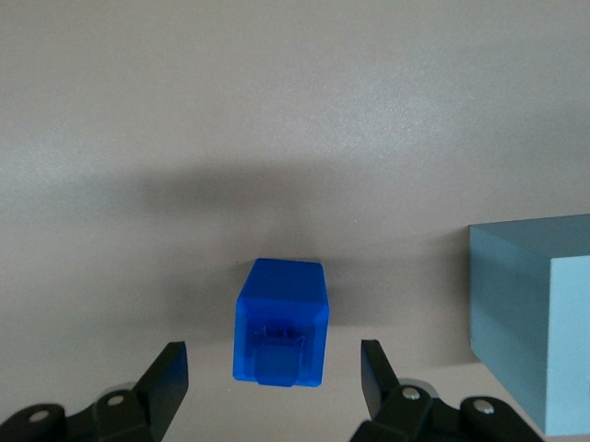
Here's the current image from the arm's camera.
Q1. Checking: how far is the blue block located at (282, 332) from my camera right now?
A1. 17.0 cm

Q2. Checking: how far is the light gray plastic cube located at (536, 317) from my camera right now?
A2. 16.9 cm

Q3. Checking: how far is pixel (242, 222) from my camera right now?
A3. 23.4 cm

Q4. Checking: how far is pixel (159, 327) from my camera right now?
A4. 24.8 cm

